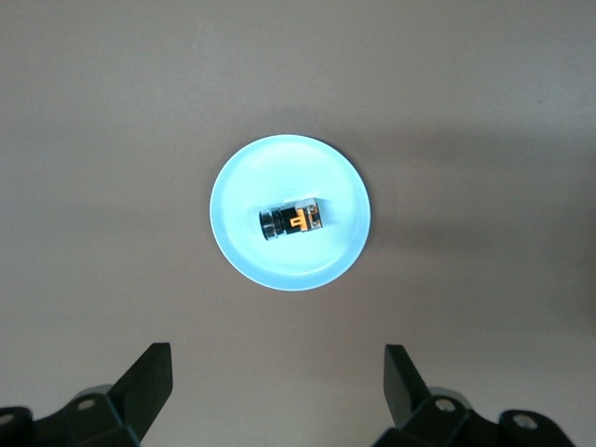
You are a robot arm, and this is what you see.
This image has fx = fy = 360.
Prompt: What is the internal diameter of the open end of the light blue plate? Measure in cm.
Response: 18 cm

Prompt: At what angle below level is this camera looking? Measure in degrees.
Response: 72°

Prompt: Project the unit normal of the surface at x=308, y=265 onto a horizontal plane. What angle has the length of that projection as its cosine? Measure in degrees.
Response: 84°

